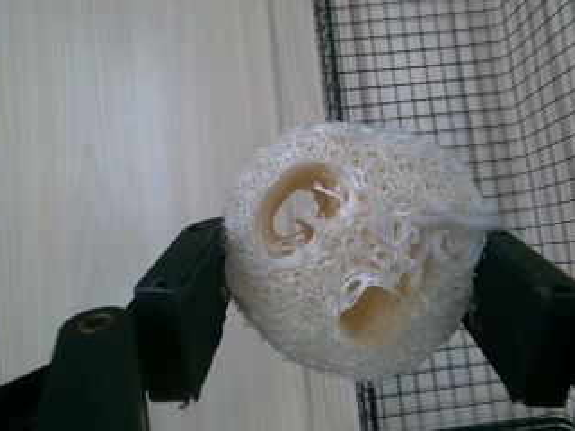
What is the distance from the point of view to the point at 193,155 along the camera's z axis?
11.17 inches

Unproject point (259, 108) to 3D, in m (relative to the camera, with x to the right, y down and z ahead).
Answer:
(-0.020, -0.078, 0.286)

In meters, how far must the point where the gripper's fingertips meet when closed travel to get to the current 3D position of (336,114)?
0.19

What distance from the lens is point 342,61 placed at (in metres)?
0.29

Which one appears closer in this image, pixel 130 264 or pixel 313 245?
pixel 313 245

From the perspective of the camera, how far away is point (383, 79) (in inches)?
11.33

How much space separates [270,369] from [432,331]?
21.1 centimetres

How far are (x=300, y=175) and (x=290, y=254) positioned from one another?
0.055 ft

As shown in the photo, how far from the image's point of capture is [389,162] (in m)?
0.08

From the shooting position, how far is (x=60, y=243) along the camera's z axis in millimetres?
278

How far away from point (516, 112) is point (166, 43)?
0.27 metres

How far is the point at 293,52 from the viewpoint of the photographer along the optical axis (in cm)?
29.0

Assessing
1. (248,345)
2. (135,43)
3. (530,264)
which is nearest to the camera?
(530,264)

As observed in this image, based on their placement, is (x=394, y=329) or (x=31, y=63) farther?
(x=31, y=63)

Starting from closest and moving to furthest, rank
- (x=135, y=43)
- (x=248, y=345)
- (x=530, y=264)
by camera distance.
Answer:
(x=530, y=264), (x=248, y=345), (x=135, y=43)

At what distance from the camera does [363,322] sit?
7.9cm

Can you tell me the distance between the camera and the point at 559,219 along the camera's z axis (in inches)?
10.93

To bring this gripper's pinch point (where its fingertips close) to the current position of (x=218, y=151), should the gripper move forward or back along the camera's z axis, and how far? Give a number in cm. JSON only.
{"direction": "forward", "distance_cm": 17.2}

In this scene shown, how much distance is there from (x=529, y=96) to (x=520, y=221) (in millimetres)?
96

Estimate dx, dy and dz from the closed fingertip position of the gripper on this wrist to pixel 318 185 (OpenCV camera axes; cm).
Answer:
(-0.7, -1.3, -3.0)

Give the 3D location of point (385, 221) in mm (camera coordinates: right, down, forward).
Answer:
(19, 1, 75)

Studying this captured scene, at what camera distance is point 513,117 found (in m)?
0.29

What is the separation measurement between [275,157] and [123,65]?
25.7 centimetres

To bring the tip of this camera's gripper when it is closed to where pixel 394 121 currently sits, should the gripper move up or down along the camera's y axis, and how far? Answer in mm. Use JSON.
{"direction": "up", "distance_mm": 76}

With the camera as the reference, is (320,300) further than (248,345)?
No

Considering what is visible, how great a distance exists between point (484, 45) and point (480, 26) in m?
0.02

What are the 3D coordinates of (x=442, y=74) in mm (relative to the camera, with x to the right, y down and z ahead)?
(117, -106, 289)
